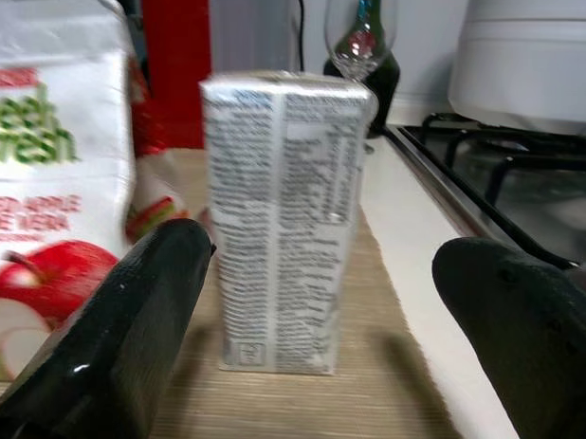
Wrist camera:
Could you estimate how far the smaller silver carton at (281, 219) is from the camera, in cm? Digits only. 11.2
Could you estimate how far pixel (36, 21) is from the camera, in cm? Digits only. 11.5
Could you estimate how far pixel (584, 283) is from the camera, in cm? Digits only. 16.7
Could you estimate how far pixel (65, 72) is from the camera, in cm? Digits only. 11.6
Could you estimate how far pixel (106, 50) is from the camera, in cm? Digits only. 11.6
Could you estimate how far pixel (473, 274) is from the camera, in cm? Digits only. 8.6
